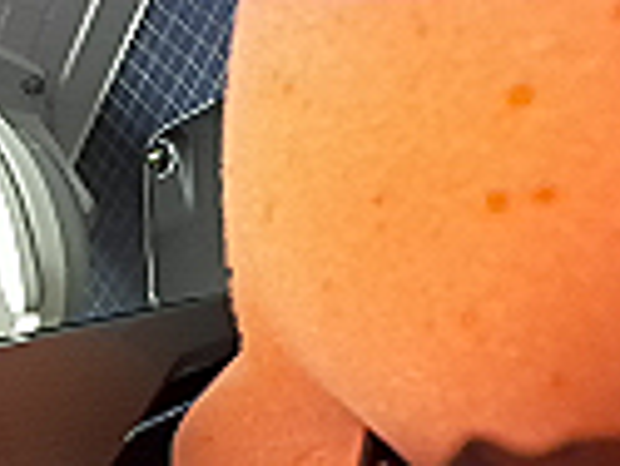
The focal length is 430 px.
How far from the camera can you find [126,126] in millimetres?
1163

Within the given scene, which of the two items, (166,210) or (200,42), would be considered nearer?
(166,210)

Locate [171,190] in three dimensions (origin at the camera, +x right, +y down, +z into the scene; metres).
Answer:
(-0.203, -0.062, 0.655)

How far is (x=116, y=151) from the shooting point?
1.189 meters

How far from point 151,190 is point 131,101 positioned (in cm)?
58.6

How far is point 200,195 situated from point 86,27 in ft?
2.393

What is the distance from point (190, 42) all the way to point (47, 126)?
430mm

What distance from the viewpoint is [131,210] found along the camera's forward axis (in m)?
1.173

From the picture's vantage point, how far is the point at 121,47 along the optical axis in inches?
44.99

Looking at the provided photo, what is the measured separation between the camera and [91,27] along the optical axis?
107.3 centimetres

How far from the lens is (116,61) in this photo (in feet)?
3.816

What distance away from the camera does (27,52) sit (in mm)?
1023

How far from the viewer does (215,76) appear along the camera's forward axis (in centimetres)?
100.2

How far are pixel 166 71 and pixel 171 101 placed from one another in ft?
0.244

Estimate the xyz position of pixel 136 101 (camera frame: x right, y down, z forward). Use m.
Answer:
(-0.441, -0.336, 1.140)

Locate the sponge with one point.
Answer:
(493, 200)

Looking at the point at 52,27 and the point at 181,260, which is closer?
the point at 181,260

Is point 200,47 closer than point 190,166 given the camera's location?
No
